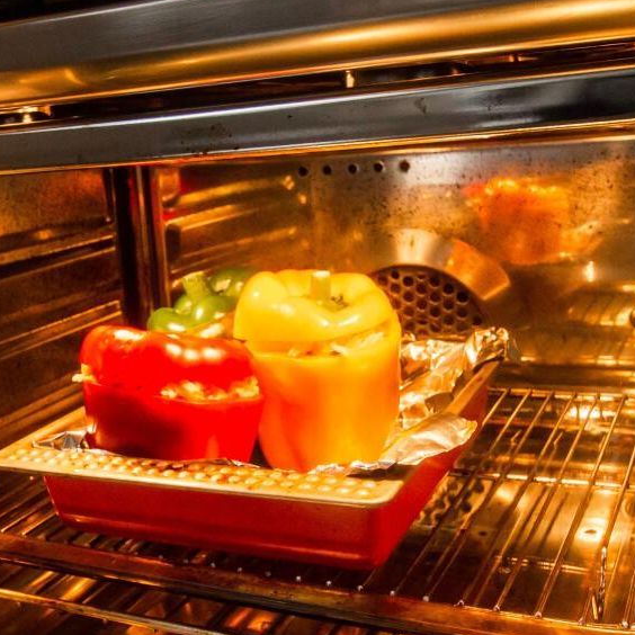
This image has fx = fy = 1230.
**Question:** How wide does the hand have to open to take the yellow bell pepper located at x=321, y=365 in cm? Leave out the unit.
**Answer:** 8.9

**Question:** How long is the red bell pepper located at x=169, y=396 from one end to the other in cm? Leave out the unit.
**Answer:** 8.4

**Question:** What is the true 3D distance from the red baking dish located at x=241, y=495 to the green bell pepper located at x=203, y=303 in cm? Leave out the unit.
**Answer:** 15.2

